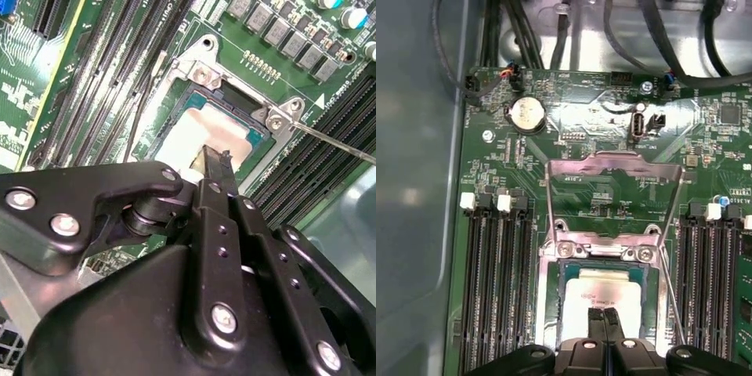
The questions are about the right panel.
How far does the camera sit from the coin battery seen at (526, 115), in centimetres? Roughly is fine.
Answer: 19
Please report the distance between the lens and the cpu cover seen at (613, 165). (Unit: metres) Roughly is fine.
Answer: 0.18
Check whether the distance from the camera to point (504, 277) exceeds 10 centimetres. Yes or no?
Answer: yes
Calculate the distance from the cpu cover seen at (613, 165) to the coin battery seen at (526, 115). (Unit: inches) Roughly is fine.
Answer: 2
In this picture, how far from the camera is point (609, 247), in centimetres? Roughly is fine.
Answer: 18
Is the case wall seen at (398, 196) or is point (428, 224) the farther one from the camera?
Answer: point (428, 224)
